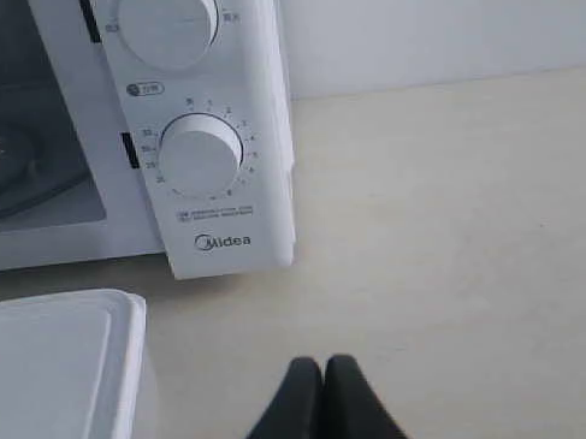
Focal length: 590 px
> In which direction and by how much should the end effector translate sideways to align with the container at (27, 421)?
(A) right by 129 mm
(B) left by 129 mm
B
> Along the approach vector, what's the offset from the TCP to the container at (27, 421)?
(A) 516 mm
(B) 246 mm
(C) 118 mm
C
> How much higher or lower than the tool line is the container at (27, 421), as seen by the wrist camera?
(A) down by 94 mm
(B) up by 94 mm
A
